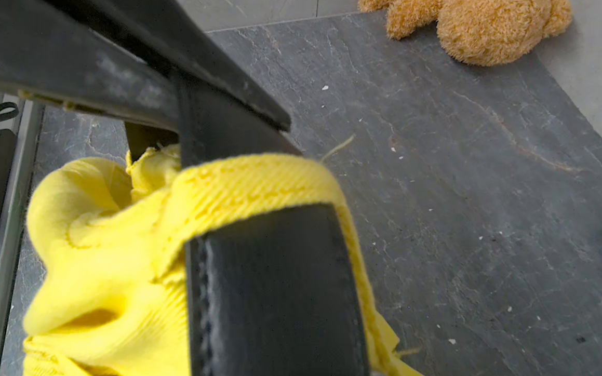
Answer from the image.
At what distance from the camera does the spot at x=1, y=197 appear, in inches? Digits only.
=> 14.7
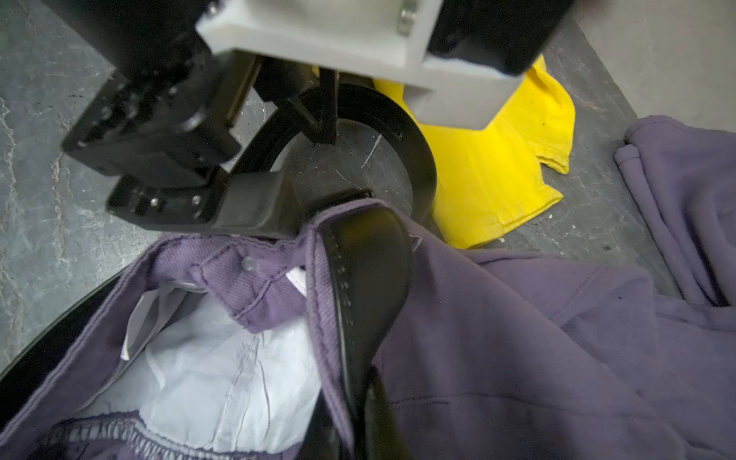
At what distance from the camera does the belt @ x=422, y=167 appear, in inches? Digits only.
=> 8.5
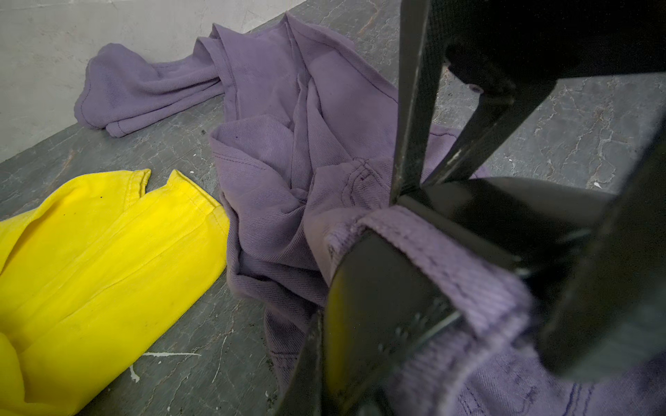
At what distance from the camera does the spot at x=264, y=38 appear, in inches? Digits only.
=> 15.3
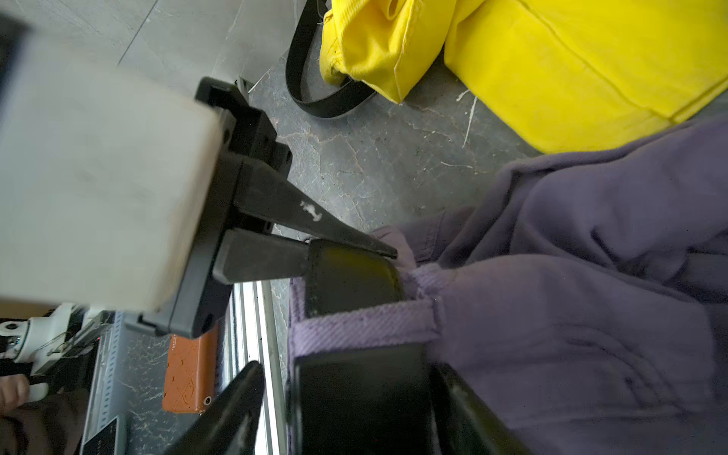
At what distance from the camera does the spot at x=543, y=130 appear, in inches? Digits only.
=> 8.5
